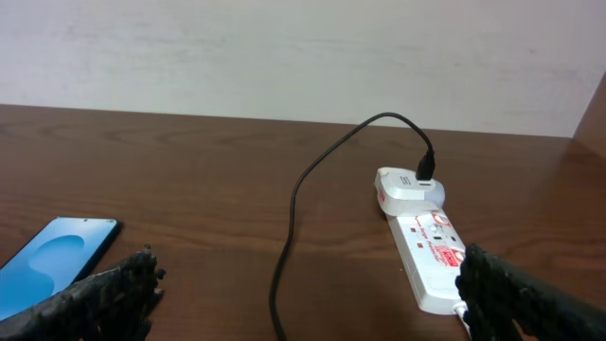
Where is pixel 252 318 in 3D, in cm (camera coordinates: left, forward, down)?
(4.1, 26.0, 12.7)

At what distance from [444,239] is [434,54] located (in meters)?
0.375

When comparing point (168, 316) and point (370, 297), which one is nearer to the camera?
point (168, 316)

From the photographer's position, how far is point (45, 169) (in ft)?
1.460

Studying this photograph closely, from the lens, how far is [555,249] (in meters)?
0.343

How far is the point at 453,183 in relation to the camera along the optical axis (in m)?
0.454

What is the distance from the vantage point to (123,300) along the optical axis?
76 millimetres

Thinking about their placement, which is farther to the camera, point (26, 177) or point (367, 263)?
point (26, 177)

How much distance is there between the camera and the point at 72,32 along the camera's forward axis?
535mm

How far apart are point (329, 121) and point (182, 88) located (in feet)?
0.956

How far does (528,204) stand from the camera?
1.360 ft

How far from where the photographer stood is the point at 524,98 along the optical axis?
1.924 feet

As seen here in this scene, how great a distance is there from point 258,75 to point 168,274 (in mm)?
394

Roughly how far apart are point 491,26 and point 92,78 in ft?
2.393

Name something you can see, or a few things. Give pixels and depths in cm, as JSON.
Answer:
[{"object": "charger", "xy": [294, 208], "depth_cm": 38.4}, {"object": "socket", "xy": [431, 256], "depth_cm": 29.2}]

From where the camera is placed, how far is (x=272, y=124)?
610 millimetres

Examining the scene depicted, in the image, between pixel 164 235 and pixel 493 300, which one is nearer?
pixel 493 300

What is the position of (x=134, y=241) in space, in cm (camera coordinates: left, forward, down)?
(17.9, 33.1, 7.8)
